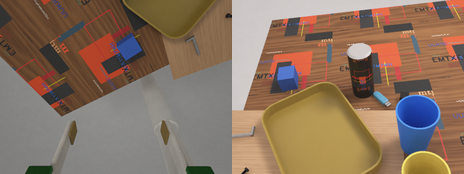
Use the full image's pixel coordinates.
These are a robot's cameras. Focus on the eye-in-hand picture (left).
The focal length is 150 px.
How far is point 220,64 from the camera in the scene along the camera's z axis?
1.426m

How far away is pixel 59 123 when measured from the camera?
1.822m

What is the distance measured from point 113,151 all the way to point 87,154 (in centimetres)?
39.0

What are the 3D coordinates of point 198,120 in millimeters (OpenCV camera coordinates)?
(1016, 411, 1803)

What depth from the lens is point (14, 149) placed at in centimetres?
207.0

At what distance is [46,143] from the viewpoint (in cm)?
200.9

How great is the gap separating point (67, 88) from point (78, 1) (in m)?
0.250

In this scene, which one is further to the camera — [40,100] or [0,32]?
[40,100]

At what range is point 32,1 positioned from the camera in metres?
0.347

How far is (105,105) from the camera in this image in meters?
1.679

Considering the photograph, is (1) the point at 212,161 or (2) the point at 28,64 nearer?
(2) the point at 28,64

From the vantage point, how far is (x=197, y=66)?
432mm

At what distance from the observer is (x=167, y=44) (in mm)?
399

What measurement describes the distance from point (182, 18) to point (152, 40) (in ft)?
0.284

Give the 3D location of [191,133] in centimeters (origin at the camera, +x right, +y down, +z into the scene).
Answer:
(98.1, 60.3, 191.8)

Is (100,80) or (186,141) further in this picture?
(186,141)

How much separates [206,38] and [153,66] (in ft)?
0.499
